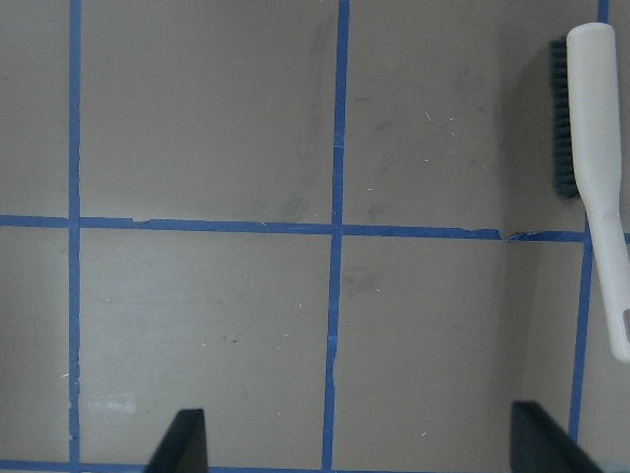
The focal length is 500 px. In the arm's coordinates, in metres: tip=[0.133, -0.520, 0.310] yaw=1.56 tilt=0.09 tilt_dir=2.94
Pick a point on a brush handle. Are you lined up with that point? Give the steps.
Brush handle: at (591, 56)
Where the gripper would land: (327, 293)
Gap right in the image: about 0.216 m
Gap up in the image: about 0.195 m
Image right, in the arm's axes = (cos(yaw), sin(yaw)) = (cos(1.56), sin(1.56)) = (0.011, 1.000)
Image up, in the arm's axes = (-sin(yaw), cos(yaw)) = (-1.000, 0.011)
Move = gap right * image right + gap up * image up = 0.216 * (0.011, 1.000) + 0.195 * (-1.000, 0.011) = (-0.193, 0.218) m
Goal = tip + move = (0.133, -0.520) + (-0.193, 0.218) = (-0.060, -0.302) m
Distance to move = sqrt((-0.193)^2 + 0.218^2) = 0.291 m
Lined up (within 0.02 m)? 0.291 >= 0.02, so no
